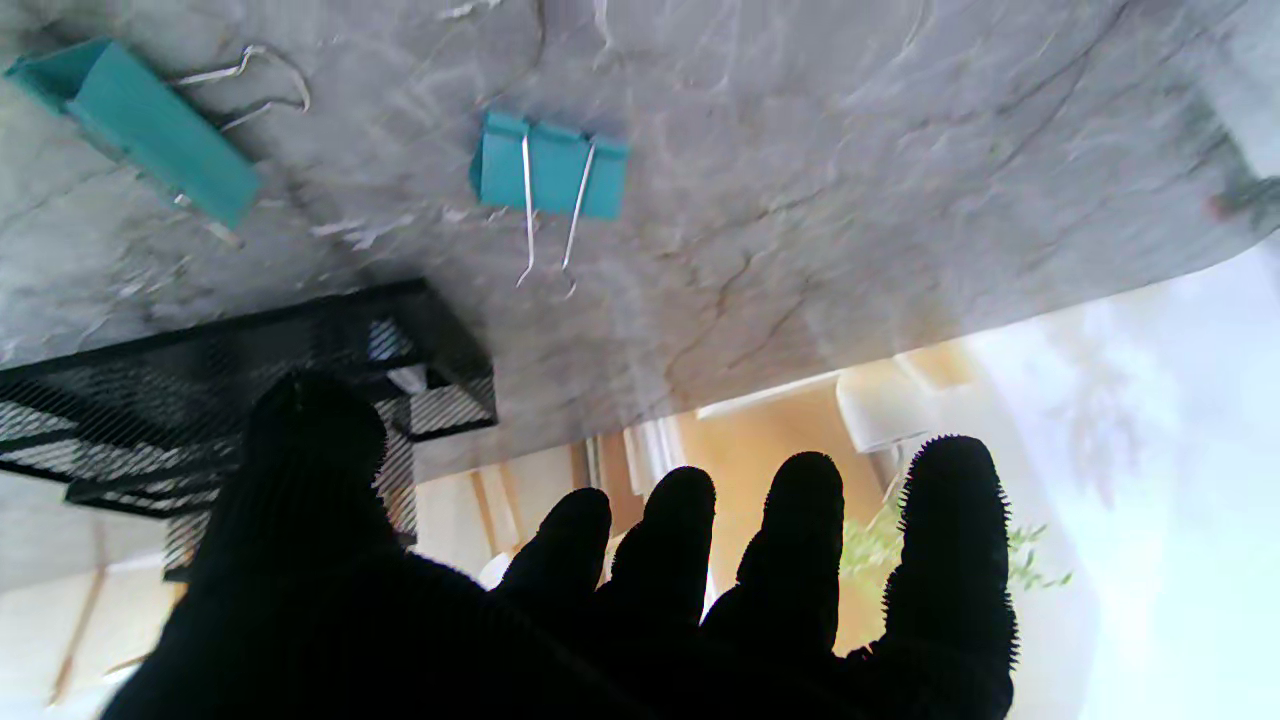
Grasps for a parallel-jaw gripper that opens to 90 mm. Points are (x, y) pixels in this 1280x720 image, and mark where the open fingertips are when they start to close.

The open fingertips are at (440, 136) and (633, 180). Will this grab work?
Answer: Yes

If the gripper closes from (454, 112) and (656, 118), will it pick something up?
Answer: No

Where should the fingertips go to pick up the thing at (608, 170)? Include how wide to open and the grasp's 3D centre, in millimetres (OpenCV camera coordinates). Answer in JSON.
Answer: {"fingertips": [[430, 111], [638, 187]], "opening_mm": 79, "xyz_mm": [-26, -72, 184]}

